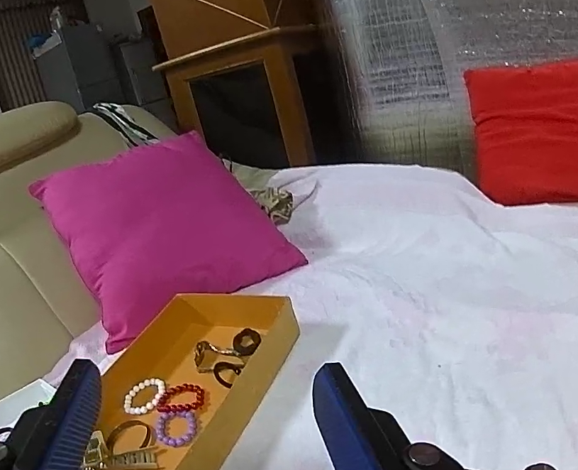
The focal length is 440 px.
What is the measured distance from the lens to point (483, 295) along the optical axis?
577 millimetres

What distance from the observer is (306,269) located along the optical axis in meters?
0.78

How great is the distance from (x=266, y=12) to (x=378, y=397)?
0.97 m

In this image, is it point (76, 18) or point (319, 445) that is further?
point (76, 18)

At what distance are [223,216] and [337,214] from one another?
0.809 ft

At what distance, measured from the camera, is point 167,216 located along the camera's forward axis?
711mm

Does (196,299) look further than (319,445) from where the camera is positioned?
Yes

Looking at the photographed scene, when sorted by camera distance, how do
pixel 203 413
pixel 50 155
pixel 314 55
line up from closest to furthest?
pixel 203 413 → pixel 50 155 → pixel 314 55

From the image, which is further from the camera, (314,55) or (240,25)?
(314,55)

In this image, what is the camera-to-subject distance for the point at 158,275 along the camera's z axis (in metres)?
0.66

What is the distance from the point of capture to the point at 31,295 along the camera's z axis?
643 mm

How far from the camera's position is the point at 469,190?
0.86 metres

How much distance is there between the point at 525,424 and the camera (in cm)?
36.3

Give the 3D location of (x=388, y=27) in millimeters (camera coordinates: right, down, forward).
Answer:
(300, -574, 1108)

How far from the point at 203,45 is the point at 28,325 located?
35.55 inches

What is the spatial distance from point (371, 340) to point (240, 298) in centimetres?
18.9

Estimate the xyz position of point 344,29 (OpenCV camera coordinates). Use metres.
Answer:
(0.182, -0.590, 1.166)

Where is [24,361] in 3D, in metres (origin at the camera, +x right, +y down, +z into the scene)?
(-0.423, 0.207, 0.594)

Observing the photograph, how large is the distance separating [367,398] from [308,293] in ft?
0.85

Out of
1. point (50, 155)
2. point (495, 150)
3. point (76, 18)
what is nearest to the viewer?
point (50, 155)

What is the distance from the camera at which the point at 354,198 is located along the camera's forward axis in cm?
89.6

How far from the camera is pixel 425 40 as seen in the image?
108.3 cm

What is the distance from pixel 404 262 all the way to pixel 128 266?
1.488 feet
